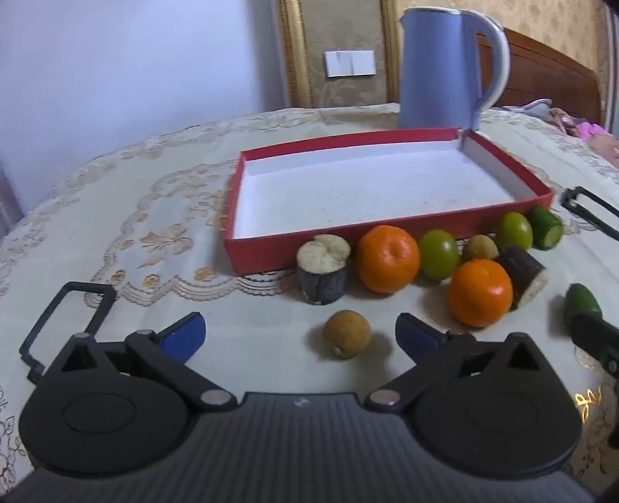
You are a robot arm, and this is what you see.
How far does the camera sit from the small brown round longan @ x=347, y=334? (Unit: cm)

14.7 cm.

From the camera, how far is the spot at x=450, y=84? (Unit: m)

0.353 m.

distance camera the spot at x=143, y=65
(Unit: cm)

72.1 cm.

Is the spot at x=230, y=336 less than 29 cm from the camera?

Yes.

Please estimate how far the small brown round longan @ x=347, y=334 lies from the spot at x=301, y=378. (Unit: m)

0.036 m.

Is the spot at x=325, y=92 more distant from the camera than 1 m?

No.

